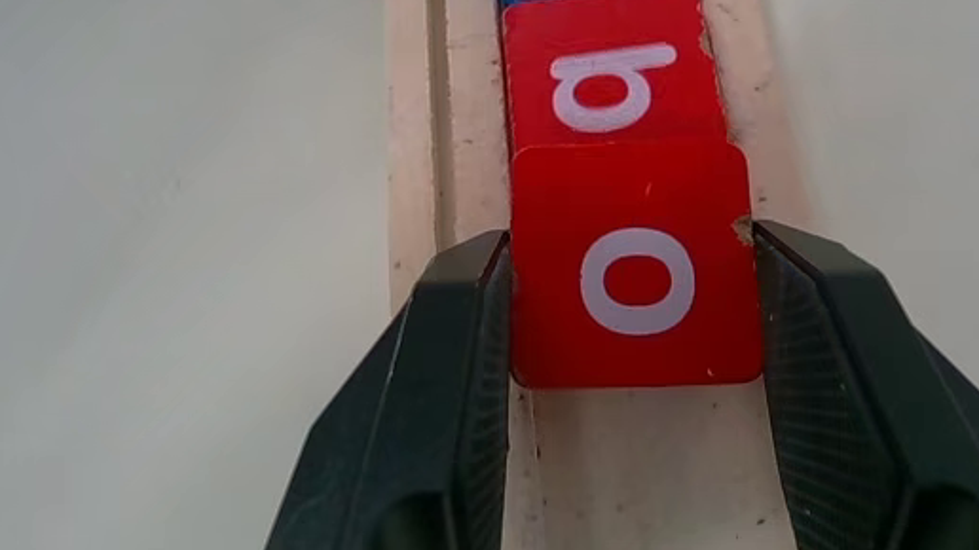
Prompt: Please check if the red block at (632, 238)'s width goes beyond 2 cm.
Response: Yes.

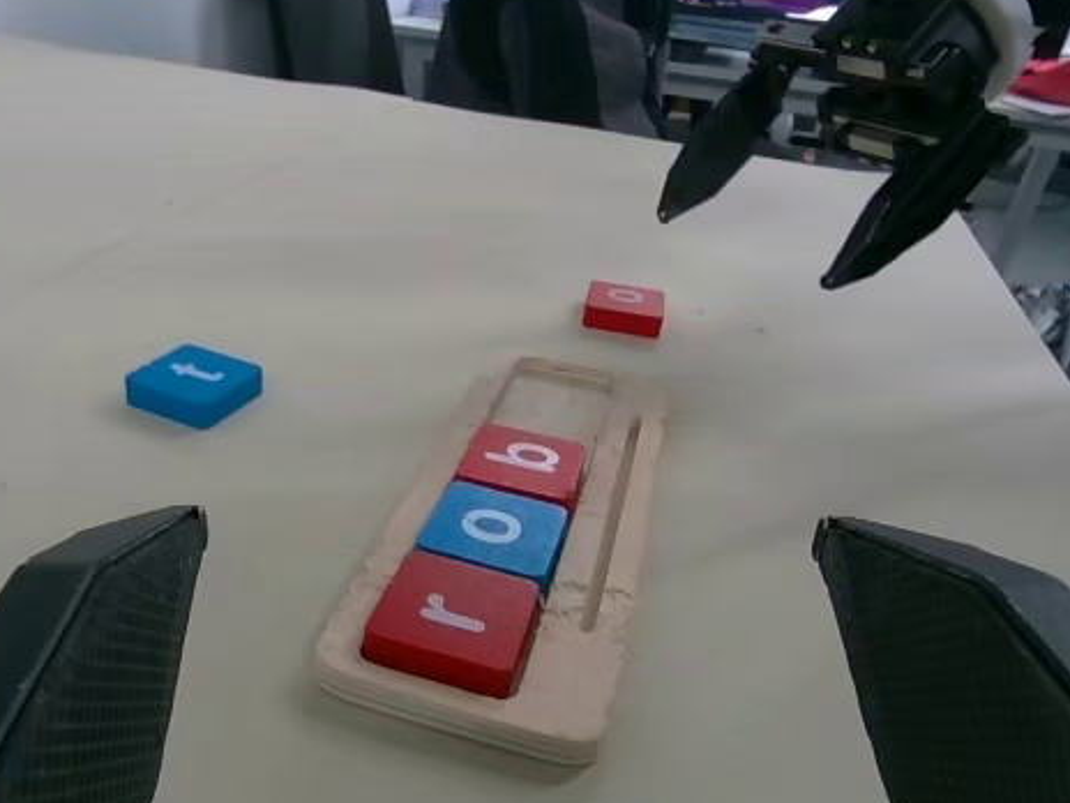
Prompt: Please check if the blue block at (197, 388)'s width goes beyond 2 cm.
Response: Yes.

